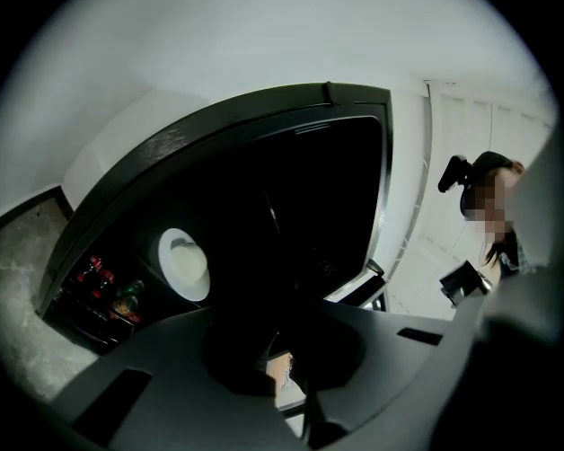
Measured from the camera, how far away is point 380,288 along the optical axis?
0.800ft

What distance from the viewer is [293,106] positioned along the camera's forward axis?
85 mm

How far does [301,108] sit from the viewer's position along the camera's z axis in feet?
0.29

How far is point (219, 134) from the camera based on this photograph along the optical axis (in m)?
0.08

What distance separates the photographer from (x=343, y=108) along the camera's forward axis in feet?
0.32

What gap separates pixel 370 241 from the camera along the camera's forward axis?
0.708 ft

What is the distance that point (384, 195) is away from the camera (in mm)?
164

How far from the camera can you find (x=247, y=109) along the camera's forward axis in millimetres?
77

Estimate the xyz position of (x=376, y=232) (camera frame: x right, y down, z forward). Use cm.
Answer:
(16.3, 1.1, 20.7)

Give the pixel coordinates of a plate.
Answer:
(167, 262)
